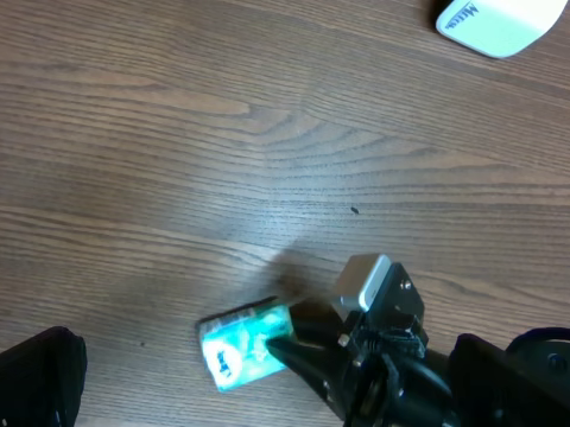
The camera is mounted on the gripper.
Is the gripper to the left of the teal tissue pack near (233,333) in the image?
No.
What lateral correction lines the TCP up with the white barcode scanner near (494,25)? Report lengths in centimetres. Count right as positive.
20.8
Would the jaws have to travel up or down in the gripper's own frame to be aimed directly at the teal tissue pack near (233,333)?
down
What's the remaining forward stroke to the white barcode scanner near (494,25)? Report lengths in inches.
12.3
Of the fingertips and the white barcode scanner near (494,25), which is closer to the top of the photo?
The white barcode scanner near (494,25).
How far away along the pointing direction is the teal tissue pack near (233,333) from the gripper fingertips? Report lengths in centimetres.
16.3
